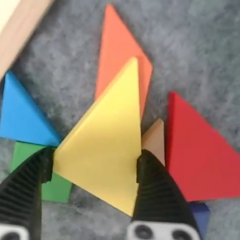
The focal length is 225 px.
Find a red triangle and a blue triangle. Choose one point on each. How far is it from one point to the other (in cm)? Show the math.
Red triangle: pixel (200, 150), depth: about 12.2 cm
Blue triangle: pixel (22, 117), depth: about 11.3 cm
Gap across the image: about 9.5 cm
Depth gap = 12.2 - 11.3 = 0.9 cm
Distance = sqrt(gap across the image^2 + depth gap^2) = sqrt(9.5^2 + 0.9^2) = 9.5 cm
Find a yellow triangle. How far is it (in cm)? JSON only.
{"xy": [112, 120], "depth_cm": 10.8}
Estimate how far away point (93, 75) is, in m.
0.117
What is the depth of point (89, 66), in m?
0.115
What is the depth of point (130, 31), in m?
0.110
